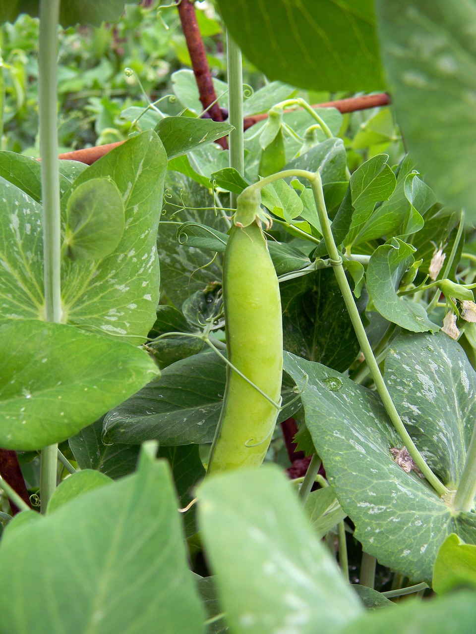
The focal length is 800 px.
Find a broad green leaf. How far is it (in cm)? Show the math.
Position in the image: (136, 253)
Edges: (107, 333), (143, 133)
Size in pixels = √((143 − 107)² + (333 − 133)²) = 203 px
Physical size ≈ 6.3 cm
Depth = focal length × physical size / size in pixels = 800 × 6.3 / 203 = 24.8 cm
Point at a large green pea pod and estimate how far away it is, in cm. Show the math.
Position in the image: (249, 351)
Edges: (244, 465), (255, 220)
Size in pixels = √((255 − 244)² + (465 − 220)²) = 245 px
Physical size ≈ 7.4 cm
Depth = focal length × physical size / size in pixels = 800 × 7.4 / 245 = 24.2 cm
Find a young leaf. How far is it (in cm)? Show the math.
Position in the image: (388, 287)
Edges: (381, 245), (412, 332)
Size in pixels = √((412 − 381)² + (332 − 245)²) = 92 px
Physical size ≈ 3.2 cm
Depth = focal length × physical size / size in pixels = 800 × 3.2 / 92 = 27.8 cm
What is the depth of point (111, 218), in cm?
22.9
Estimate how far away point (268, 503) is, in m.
0.157
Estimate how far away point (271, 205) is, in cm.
27.6
